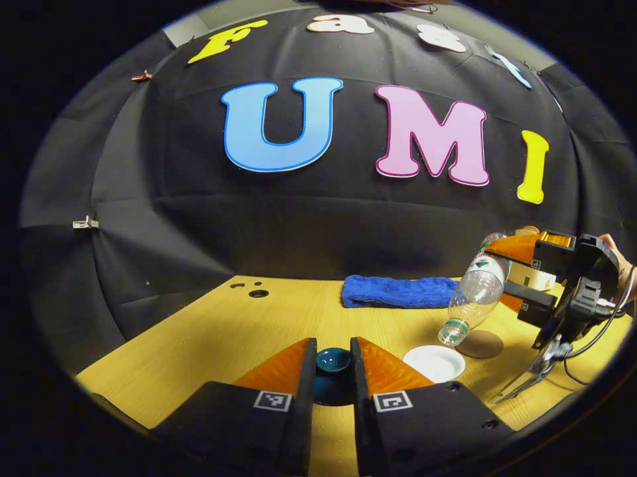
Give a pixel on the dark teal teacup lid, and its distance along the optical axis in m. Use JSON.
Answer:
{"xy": [332, 363], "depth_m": 0.112}

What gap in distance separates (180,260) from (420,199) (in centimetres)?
76.8

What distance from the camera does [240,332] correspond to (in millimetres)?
351

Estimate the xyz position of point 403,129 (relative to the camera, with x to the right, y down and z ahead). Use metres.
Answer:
(0.212, -0.321, 0.453)

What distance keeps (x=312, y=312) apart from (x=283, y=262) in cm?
23.1

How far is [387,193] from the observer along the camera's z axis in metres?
0.518

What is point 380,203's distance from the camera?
528mm

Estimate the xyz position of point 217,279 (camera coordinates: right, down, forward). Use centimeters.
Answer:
(-35.0, 15.7, 67.5)

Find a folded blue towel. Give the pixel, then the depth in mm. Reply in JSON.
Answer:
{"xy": [399, 291], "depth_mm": 524}

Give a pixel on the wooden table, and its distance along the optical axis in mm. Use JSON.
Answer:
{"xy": [216, 331], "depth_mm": 343}

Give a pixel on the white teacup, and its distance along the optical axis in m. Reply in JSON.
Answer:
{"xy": [434, 363], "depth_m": 0.205}

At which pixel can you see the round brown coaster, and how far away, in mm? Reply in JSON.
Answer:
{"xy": [480, 345], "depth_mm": 231}

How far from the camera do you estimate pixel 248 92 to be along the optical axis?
424mm

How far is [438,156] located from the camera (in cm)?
46.4

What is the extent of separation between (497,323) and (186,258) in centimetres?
88.5

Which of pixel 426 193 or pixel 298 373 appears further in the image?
pixel 426 193

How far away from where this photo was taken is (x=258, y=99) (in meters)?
0.432

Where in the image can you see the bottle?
(477, 288)

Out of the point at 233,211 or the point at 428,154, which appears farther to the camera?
the point at 233,211

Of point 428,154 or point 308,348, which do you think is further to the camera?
point 428,154

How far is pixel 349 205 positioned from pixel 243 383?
0.509 m

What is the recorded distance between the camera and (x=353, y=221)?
555 millimetres

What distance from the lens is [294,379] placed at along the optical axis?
84 mm
